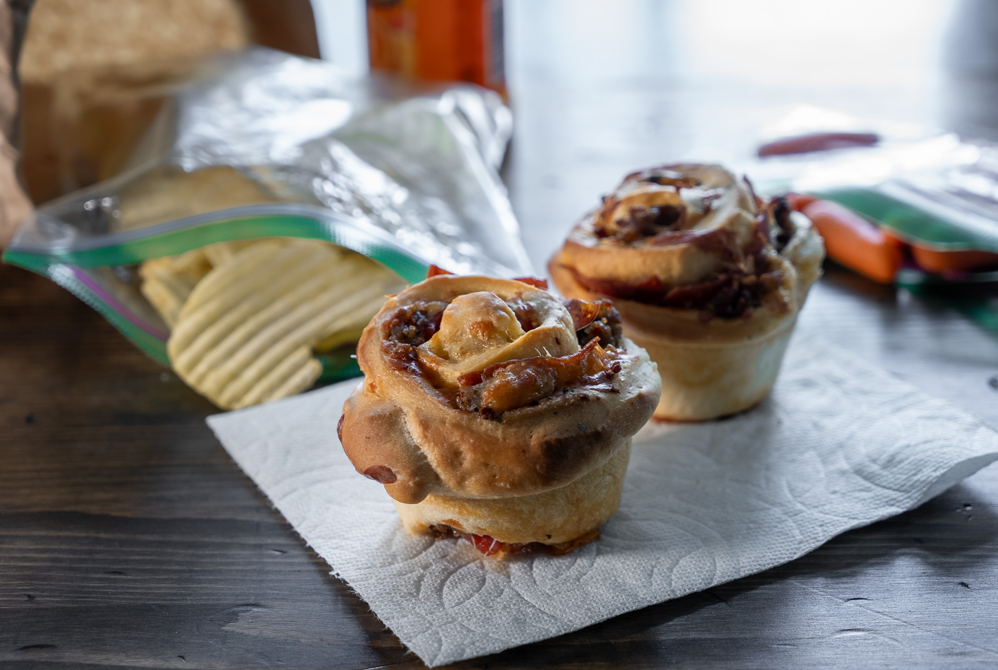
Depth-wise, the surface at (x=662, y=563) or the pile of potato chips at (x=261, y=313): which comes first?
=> the surface at (x=662, y=563)
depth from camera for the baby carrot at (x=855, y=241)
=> 48.3 centimetres
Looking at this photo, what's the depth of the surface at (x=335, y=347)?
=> 42.6 centimetres
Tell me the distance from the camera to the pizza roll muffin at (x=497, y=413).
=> 31.7 centimetres
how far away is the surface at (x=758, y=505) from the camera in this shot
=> 35.4 centimetres
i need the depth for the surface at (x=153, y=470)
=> 38.1 centimetres
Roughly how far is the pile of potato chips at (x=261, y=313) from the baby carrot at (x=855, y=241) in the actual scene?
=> 21.0 centimetres
